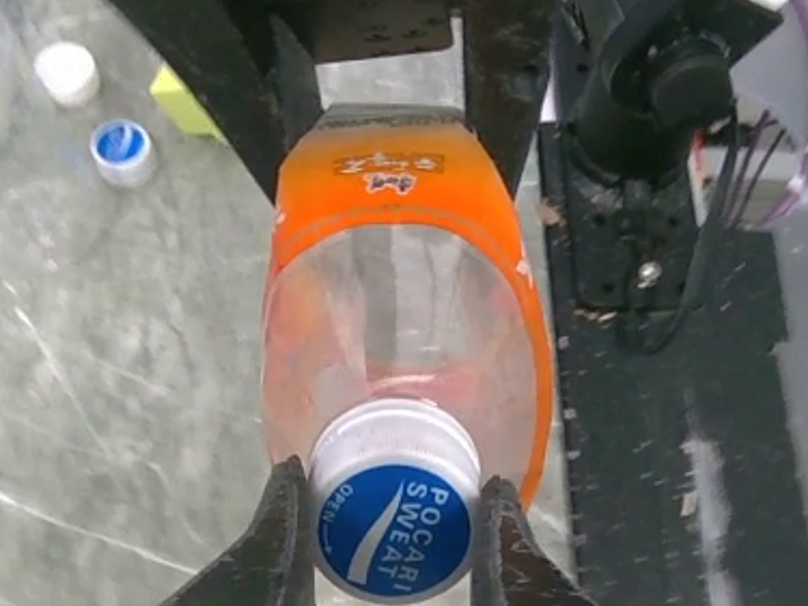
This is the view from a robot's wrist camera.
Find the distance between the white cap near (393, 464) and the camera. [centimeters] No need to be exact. roughly 13 centimetres
